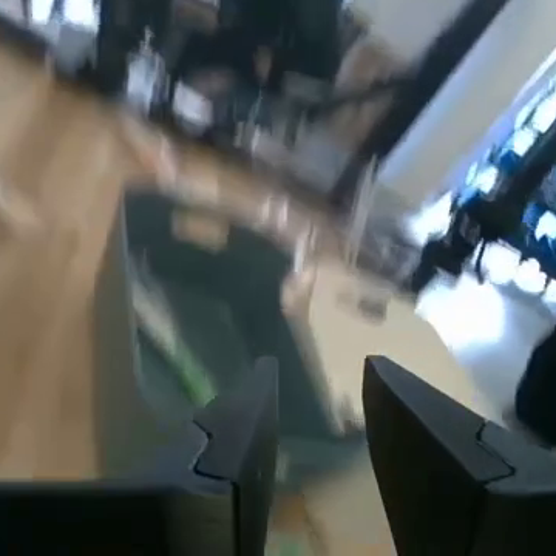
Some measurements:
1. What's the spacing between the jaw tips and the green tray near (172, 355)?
around 24.7 centimetres
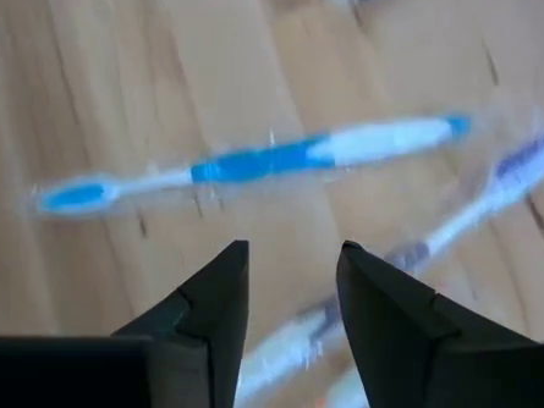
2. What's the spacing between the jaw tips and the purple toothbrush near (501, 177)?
around 9.8 centimetres
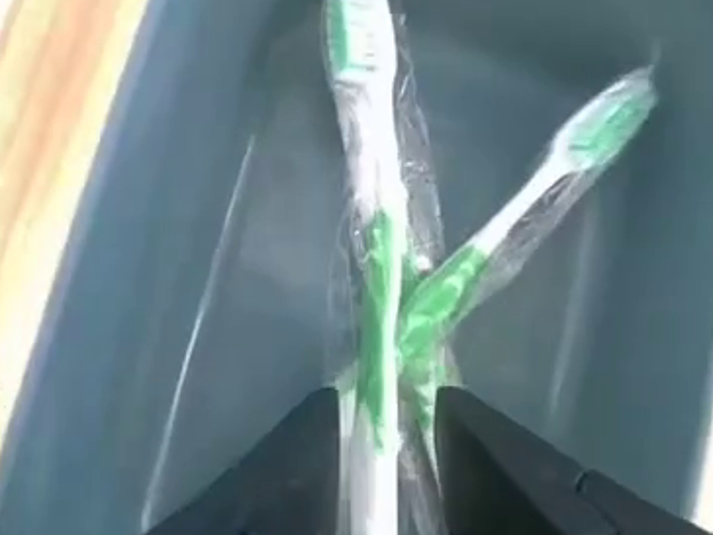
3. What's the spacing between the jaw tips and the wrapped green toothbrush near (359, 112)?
around 8.6 centimetres
